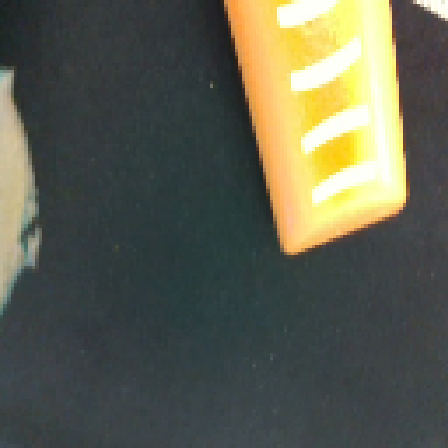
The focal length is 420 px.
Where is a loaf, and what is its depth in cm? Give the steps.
Location: (327, 110)
Edge pixels: (254, 128), (401, 114)
Apparent size = sqrt((401 - 254)**2 + (128 - 114)**2) = 148 px
Real size ~ 4.5 cm
Distance from the camera = focal length * real size / apparent size = 420 * 4.5 / 148 = 12.8 cm
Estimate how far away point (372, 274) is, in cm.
17.4
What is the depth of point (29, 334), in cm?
18.2
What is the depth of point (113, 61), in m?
0.143
